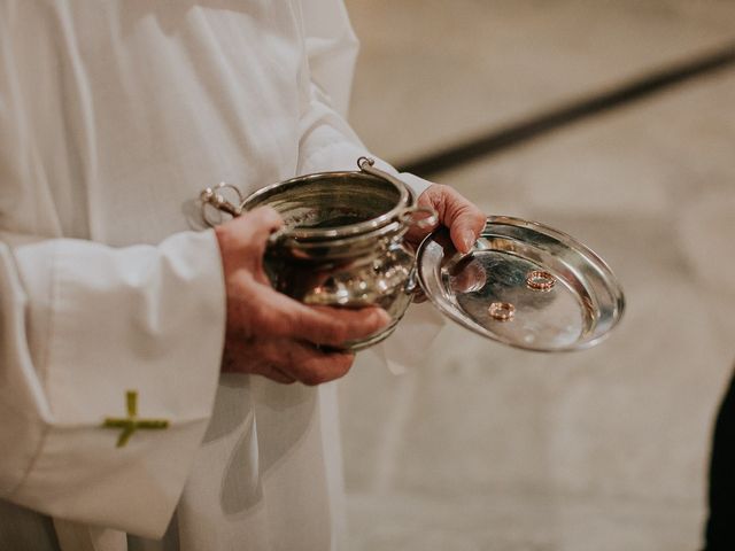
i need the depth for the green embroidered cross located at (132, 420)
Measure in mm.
787
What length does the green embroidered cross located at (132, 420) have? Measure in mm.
47
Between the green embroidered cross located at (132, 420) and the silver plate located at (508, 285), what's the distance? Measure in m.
0.319
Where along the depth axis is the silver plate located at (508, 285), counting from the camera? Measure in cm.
90.2
